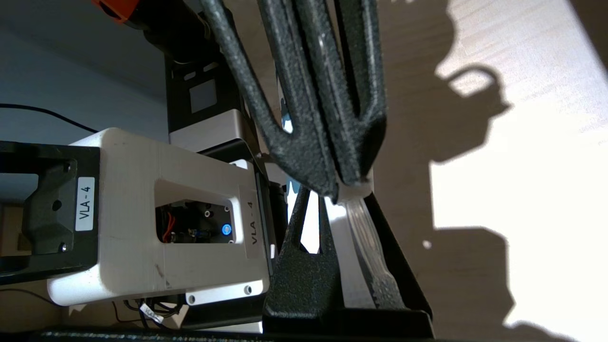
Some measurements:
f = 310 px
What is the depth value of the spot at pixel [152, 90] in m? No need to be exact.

1.02 meters.

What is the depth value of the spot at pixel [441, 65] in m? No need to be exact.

0.28 meters.

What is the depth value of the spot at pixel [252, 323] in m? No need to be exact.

0.40 meters.

